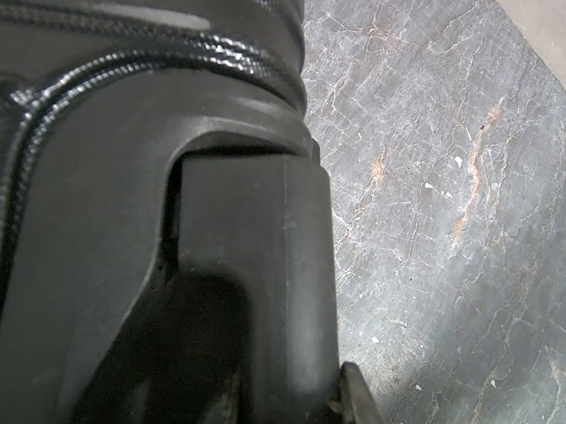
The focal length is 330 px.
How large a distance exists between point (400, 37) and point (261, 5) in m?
0.31

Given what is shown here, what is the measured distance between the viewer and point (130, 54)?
0.08 meters

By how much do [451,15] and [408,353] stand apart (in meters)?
0.35

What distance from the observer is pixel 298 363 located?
0.08 metres

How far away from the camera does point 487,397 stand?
1.012 feet

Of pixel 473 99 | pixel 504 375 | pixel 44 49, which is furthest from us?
pixel 473 99

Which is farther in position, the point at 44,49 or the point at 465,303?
the point at 465,303

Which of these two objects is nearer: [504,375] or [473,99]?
[504,375]

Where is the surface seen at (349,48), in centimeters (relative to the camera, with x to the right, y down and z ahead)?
(6.9, -15.9, 33.4)

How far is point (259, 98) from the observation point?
3.59 inches

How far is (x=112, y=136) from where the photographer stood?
79 millimetres

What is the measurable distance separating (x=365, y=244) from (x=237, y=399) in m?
0.24

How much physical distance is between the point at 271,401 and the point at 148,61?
3.32 inches

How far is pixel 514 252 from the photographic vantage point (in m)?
0.34

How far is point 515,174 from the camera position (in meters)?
0.35

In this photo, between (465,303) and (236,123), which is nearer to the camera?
(236,123)

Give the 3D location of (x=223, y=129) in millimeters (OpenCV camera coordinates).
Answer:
(-15, -20, 86)

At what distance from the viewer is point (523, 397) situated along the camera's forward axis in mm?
316

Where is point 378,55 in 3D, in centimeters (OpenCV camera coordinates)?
(10.1, -15.5, 34.0)

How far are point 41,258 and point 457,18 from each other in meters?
0.45

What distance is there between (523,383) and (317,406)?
0.35 metres

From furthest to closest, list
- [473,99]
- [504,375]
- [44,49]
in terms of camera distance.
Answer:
[473,99] → [504,375] → [44,49]

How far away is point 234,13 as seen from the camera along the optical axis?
0.09 meters
